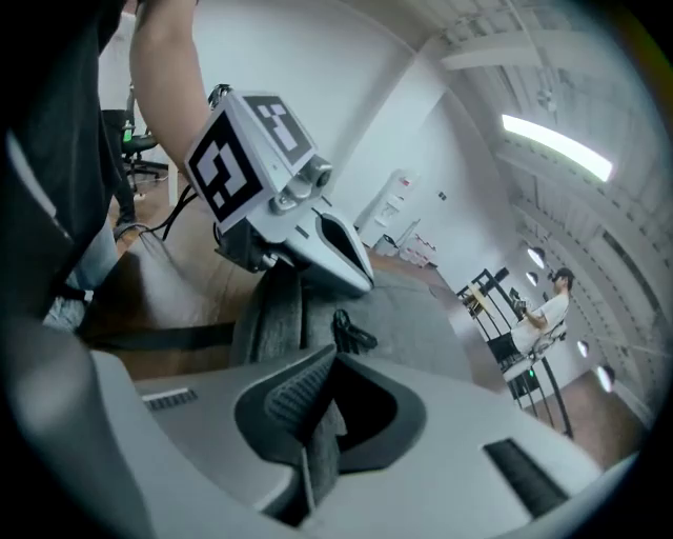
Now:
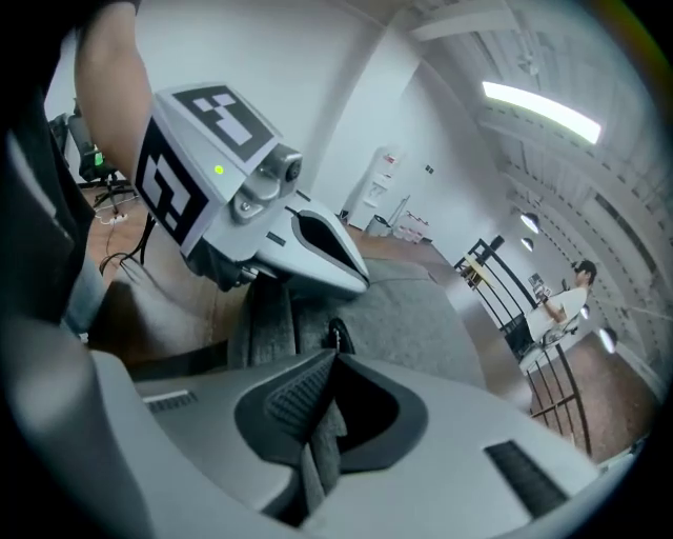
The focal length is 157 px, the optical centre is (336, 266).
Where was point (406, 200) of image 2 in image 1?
[416, 223]
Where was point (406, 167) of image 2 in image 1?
[420, 192]
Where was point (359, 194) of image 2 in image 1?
[371, 212]
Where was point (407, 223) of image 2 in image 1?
[414, 246]
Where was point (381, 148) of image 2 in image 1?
[398, 171]
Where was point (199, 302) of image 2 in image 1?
[210, 284]
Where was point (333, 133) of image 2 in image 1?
[354, 150]
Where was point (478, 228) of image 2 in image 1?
[485, 259]
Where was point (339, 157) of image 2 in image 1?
[356, 174]
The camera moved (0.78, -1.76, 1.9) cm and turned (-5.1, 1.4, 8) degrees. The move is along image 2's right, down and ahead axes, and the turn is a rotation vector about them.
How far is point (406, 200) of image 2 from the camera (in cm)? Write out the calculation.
In image 1: (416, 223)
Lens distortion: small
Without the rotation = (416, 223) rotated by (5.1, -1.4, -8) degrees = (406, 197)
Shift in y = 197 − 200 = -3 px, too small to triangulate
Depth ≈ 273.0 cm
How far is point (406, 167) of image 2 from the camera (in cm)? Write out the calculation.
In image 1: (420, 192)
Lens distortion: too large to triangulate
Depth ≈ 226.6 cm
